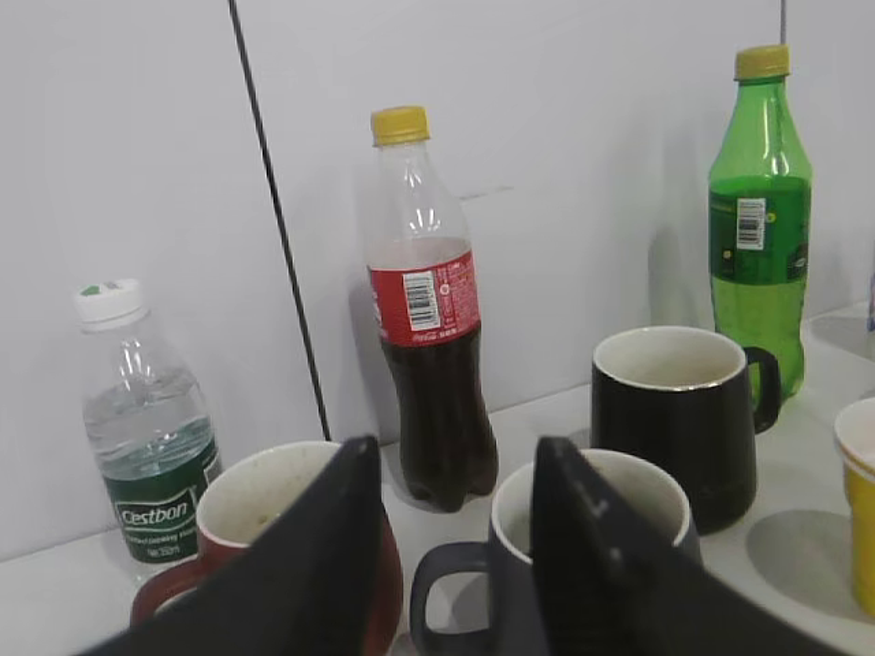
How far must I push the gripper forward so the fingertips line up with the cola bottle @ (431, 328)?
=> 24.5 centimeters
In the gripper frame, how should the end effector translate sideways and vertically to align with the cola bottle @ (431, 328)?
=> Left 0.8 centimeters, down 7.1 centimeters
